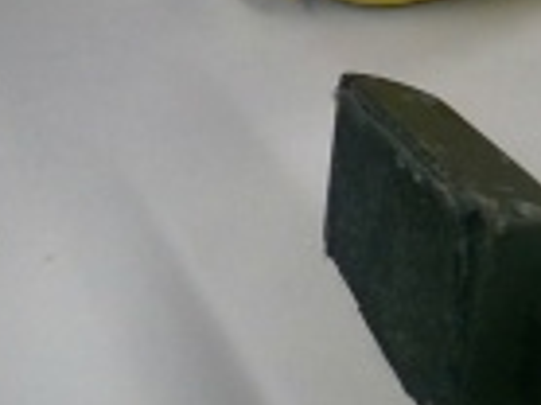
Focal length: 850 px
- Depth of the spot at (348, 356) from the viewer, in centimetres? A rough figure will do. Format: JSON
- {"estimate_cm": 17}
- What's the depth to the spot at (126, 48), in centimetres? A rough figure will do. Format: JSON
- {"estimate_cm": 20}
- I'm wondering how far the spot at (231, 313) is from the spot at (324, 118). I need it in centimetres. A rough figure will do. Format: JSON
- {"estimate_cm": 5}
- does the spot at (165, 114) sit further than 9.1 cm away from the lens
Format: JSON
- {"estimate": true}
